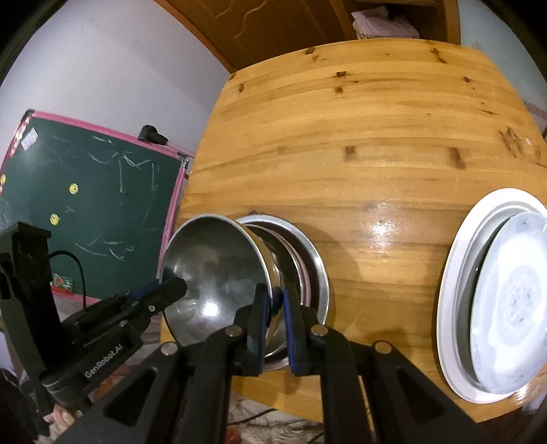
Q1. how about the wooden table at (x=359, y=136), is it farther than 4 inches from the camera
Return a boolean.
A1. True

Q2. how far the wooden table at (x=359, y=136) from the spot at pixel (x=126, y=224)
A2. Approx. 24 inches

Q3. Does the gap between the lens and the spot at pixel (x=200, y=72) exceed 90 inches? Return a boolean.
A3. False

Q4. Where along the depth axis is the spot at pixel (x=424, y=336), counting from the camera?
A4. Approx. 6 inches

Q5. how much farther is the spot at pixel (x=152, y=213) compared to the spot at pixel (x=199, y=291)
A5. Approx. 15 inches

Q6. For my depth test, please say which of the spot at pixel (x=312, y=147) and the spot at pixel (x=126, y=224) is the farther object.
A6. The spot at pixel (x=126, y=224)

